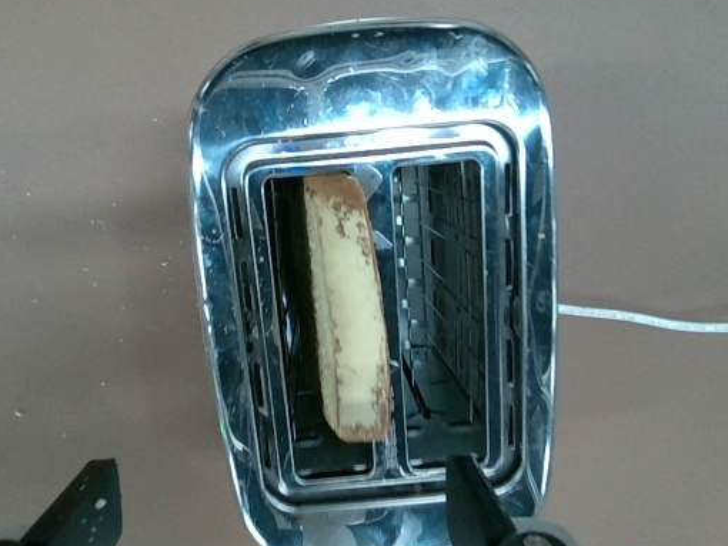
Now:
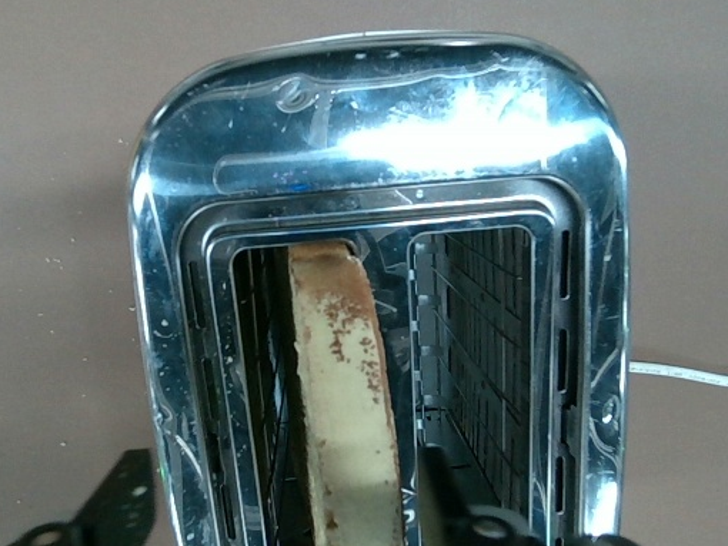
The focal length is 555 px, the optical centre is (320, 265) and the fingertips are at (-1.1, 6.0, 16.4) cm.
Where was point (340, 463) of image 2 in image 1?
[343, 305]
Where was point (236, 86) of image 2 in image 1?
[267, 57]
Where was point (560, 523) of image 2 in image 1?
[511, 394]
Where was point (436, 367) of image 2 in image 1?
[422, 299]
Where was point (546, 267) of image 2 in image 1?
[491, 188]
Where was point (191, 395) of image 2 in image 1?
[232, 286]
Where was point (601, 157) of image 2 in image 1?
[530, 107]
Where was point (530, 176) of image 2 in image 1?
[479, 121]
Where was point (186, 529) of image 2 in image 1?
[226, 394]
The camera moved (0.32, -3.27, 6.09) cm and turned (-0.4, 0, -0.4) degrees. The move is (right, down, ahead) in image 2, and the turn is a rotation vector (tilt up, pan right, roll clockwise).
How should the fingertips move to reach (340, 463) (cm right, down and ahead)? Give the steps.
In image 1: (343, 305)
Lens distortion: small
Corrected for the turn = (343, 305) rotated by (0.4, 0, 0.4) degrees = (343, 301)
Disparity in y = 301 − 463 = -162 px
Pixels from centre = 301 − 265 = 36 px
Depth = (focal length × move down − pixels from centre × move ahead) / disparity = (555 × (-3.27) − 36 × 6.09) / (-162) = (-1814.85 − 219.24) / (-162) = -2034.09 / (-162) = 12.6 cm
Right of the camera = (x − centre x) × depth / focal length = (340 − 320) × 12.6 / 555 = 0.5 cm
Down from the camera = (y − centre y) × depth / focal length = (463 − 265) × 12.6 / 555 = 4.5 cm
From the fingertips = (right, down, depth) − fingertips = (0.5, 4.5, 12.6) − (-1.1, 6.0, 16.4) = (1.6, -1.5, -3.8) cm
Would closing now pinch that exact spot? no
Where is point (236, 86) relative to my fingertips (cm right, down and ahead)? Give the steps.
In image 1: (267, 57)
Lens distortion: small
Corrected for the turn = (267, 57) rotated by (0.4, 0, 0.4) degrees = (268, 52)
Disparity in y = 52 − 86 = -34 px
Pixels from centre = 52 − 265 = -213 px
Depth = (focal length × move down − pixels from centre × move ahead) / disparity = (555 × (-3.27) − (-213) × 6.09) / (-34) = (-1814.85 − (-1297.17)) / (-34) = -517.68 / (-34) = 15.2 cm
Right of the camera = (x − centre x) × depth / focal length = (236 − 320) × 15.2 / 555 = -2.3 cm
Down from the camera = (y − centre y) × depth / focal length = (86 − 265) × 15.2 / 555 = -4.9 cm
From the fingertips = (right, down, depth) − fingertips = (-2.3, -4.9, 15.2) − (-1.1, 6.0, 16.4) = (-1.2, -10.9, -1.2) cm
Would closing now pinch that exact spot? no
